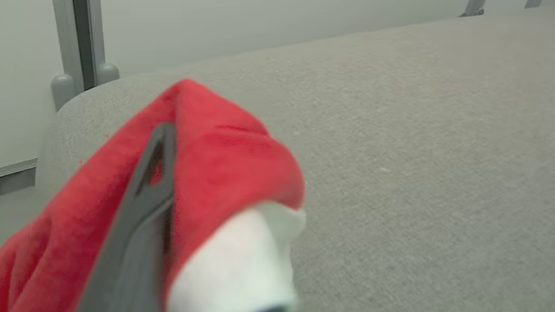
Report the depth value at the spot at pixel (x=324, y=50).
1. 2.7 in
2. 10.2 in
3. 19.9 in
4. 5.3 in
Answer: 3.
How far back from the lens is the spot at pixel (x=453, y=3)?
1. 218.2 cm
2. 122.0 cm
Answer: 2.
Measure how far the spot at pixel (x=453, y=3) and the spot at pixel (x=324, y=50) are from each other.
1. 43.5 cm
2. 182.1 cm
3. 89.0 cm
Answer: 3.
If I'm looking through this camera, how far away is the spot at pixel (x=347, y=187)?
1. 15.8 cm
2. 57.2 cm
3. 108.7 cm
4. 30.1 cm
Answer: 4.
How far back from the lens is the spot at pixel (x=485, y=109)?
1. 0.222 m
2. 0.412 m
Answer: 2.
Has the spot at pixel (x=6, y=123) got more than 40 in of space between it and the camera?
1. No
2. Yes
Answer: 1.
